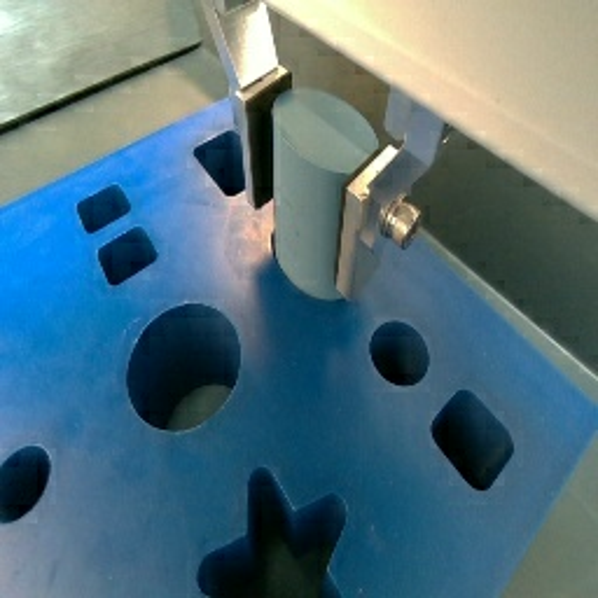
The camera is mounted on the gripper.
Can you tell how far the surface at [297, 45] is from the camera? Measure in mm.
around 285mm

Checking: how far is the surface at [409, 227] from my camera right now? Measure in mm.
around 105mm

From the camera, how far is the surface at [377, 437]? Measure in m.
around 0.125m

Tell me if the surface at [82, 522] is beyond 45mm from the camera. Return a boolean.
true

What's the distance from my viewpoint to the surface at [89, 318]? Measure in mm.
around 149mm

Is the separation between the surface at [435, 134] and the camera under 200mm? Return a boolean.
true

